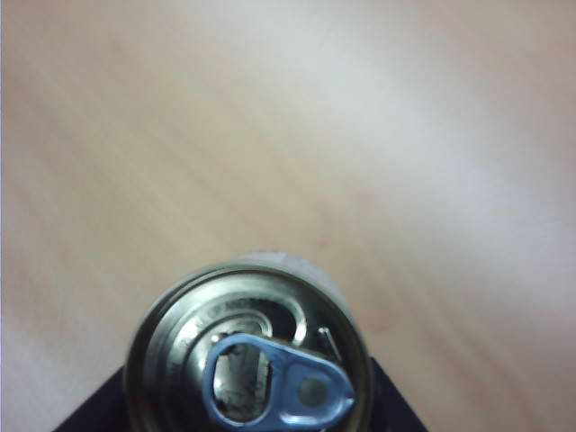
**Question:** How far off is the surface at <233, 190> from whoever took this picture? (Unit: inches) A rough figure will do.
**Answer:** 9 in

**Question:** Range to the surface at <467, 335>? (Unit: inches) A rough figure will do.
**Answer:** 8 in

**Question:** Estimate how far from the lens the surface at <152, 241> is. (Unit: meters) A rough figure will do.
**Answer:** 0.22 m

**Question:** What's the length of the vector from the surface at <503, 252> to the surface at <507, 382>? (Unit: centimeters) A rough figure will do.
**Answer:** 6 cm

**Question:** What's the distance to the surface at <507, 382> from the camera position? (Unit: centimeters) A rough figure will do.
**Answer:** 20 cm

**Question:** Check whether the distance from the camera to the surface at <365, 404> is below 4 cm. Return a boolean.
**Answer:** False

